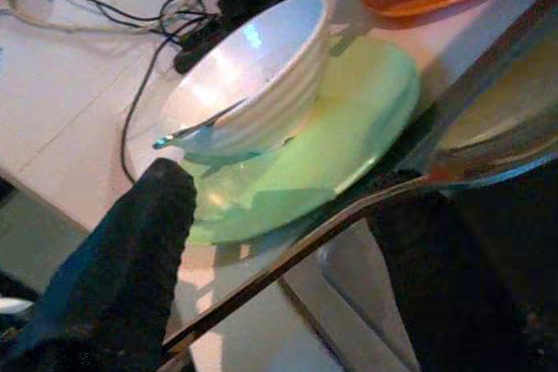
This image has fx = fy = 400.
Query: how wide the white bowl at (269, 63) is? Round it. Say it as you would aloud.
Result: twelve centimetres
